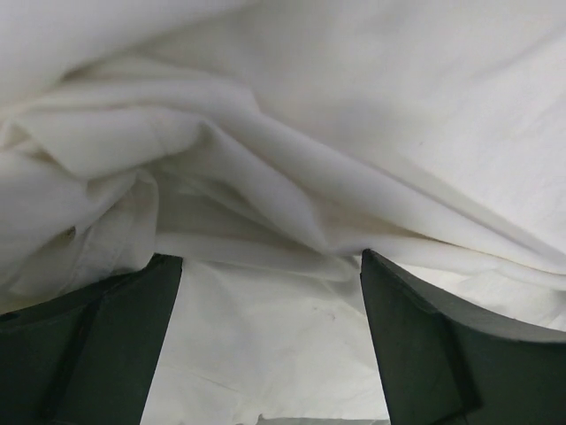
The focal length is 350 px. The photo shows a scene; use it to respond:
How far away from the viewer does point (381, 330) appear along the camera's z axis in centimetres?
11.7

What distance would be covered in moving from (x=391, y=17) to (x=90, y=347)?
0.138 meters

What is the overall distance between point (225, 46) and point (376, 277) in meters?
0.093

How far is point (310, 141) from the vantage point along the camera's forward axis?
0.439 feet

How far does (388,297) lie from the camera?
0.359 ft

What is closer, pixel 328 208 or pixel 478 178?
pixel 328 208

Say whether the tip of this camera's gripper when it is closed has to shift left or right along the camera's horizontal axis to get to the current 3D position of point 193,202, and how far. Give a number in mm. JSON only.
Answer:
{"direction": "left", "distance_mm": 28}

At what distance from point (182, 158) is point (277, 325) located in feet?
0.377

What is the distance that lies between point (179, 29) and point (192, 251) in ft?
0.261

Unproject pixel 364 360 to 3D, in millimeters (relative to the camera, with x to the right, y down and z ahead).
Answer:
(59, 103, 243)

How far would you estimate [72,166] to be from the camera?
97mm

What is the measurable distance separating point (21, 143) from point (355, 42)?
11.0cm

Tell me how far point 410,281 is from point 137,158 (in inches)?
3.63

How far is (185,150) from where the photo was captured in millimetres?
116

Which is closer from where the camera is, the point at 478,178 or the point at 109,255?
the point at 109,255

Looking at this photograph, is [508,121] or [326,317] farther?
[326,317]

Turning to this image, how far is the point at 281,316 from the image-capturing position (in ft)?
0.631

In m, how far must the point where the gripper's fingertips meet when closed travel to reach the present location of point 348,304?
0.074

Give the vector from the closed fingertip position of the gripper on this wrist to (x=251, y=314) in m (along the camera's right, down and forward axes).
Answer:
(-0.010, 0.035, 0.034)

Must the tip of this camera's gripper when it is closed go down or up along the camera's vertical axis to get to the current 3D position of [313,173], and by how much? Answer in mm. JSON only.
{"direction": "up", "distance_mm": 34}

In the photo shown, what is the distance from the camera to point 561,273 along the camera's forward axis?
258 millimetres

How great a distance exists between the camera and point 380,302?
0.119m

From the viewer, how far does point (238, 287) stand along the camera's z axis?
0.168m

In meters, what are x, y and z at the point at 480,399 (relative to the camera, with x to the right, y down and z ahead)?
(0.036, 0.033, 0.062)

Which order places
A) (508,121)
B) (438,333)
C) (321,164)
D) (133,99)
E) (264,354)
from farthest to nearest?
(264,354), (508,121), (321,164), (133,99), (438,333)

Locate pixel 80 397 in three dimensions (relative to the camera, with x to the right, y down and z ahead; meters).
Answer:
(-0.046, 0.042, 0.079)

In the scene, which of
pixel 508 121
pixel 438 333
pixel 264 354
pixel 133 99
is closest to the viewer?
pixel 438 333
